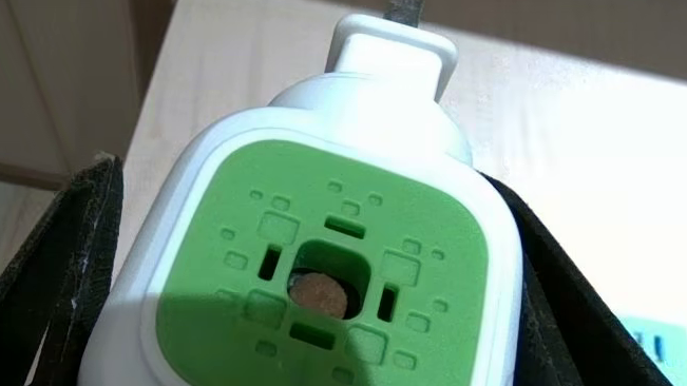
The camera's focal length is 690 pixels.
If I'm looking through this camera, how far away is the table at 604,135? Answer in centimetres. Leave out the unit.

29.2

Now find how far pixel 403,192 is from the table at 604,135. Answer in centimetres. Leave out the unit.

22.8

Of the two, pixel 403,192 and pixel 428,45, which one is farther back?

pixel 428,45

